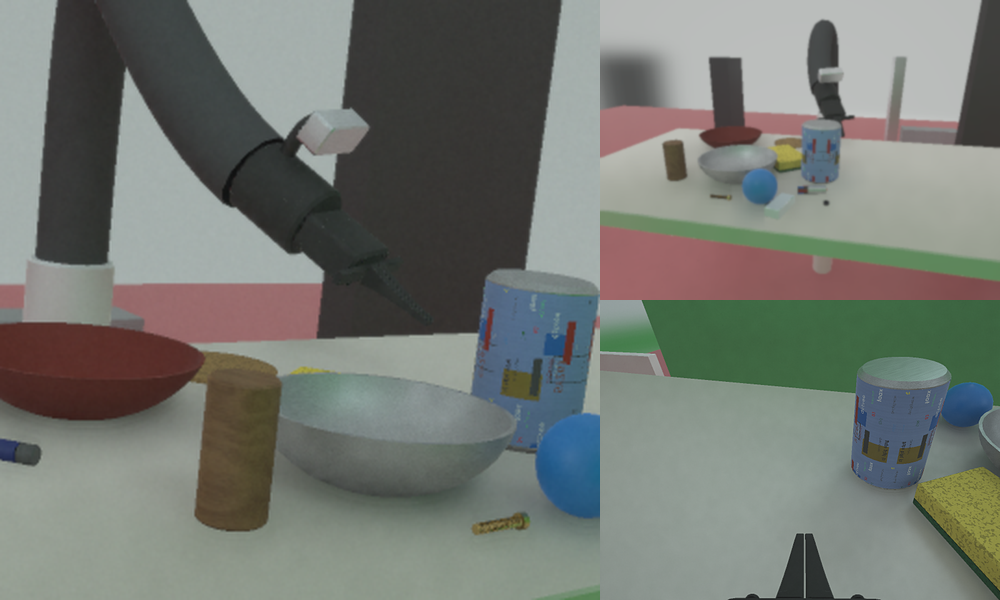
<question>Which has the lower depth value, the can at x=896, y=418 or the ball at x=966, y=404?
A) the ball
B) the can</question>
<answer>B) the can</answer>
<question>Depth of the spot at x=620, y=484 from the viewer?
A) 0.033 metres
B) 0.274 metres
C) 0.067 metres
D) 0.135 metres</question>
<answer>B) 0.274 metres</answer>
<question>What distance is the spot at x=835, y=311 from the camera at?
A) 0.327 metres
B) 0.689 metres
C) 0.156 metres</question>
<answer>B) 0.689 metres</answer>
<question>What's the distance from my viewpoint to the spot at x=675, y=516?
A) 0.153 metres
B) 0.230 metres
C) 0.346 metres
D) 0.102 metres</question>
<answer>B) 0.230 metres</answer>
